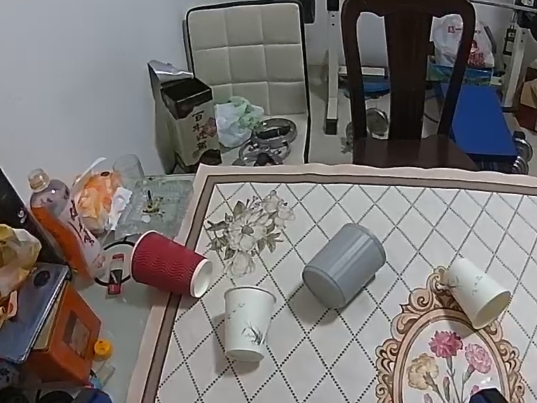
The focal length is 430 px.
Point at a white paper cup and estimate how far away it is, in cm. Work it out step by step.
Location: (245, 322)
Endpoints: (248, 362), (250, 286)
Apparent size = sqrt((250 - 248)**2 + (362 - 286)**2) = 76 px
Physical size ~ 10.2 cm
Distance from the camera = focal length * physical size / apparent size = 430 * 10.2 / 76 = 57.7 cm
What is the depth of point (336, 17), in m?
1.926
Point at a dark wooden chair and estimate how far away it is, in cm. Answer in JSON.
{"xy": [406, 70], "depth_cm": 121.9}
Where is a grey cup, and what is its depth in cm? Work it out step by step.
Location: (344, 265)
Endpoints: (315, 297), (374, 235)
Apparent size = sqrt((374 - 315)**2 + (297 - 235)**2) = 86 px
Physical size ~ 12.4 cm
Distance from the camera = focal length * physical size / apparent size = 430 * 12.4 / 86 = 62.0 cm
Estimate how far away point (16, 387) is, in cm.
56.4
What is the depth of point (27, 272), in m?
0.559
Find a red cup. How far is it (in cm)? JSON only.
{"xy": [170, 263], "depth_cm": 62.1}
